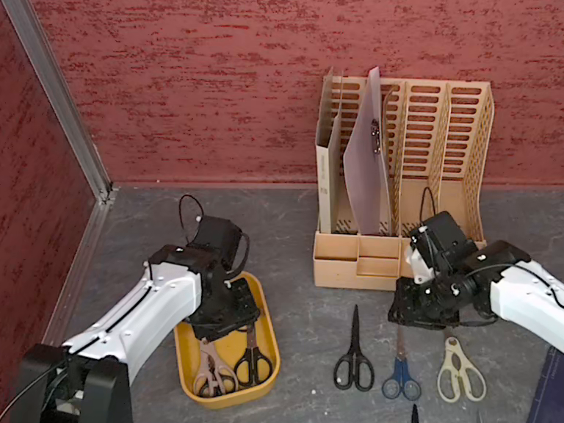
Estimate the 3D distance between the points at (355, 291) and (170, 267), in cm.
48.8
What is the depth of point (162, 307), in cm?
57.1
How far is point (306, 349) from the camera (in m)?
0.978
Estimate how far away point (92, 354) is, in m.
0.485
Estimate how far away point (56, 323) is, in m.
1.066
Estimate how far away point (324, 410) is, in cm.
90.3
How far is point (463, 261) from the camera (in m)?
0.644
